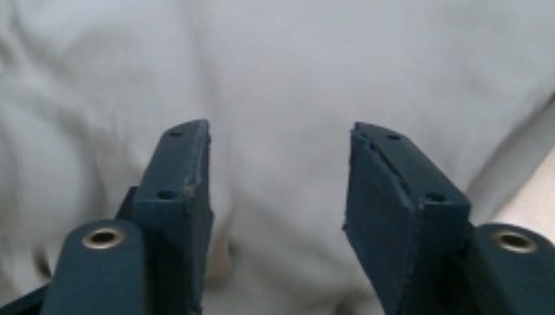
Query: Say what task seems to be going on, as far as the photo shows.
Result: Unclear, possibly handling fabric
Query: What's the camera depth reading for the cloth at pixel [305, 14] in cm? Round it. Don't use digits.
Result: Twenty-one centimetres
Query: camera distance: the spot at pixel [54, 43] less than the spot at pixel [263, 194]? Write 1 for yes and 0 for no.
Result: 0
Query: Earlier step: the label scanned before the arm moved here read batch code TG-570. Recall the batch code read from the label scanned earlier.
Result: TG-570
Query: Camera distance of the spot at pixel [431, 34] in cm? Round it. Don't use digits.
Result: Twenty centimetres
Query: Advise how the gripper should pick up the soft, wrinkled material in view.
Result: Pinch a raised fold gently between the jaws and lift slowly so it doesn't snag.
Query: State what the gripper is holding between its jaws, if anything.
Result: Nothing, the jaws are open and empty
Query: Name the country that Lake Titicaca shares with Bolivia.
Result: Lake Titicaca is shared by Bolivia and Peru.
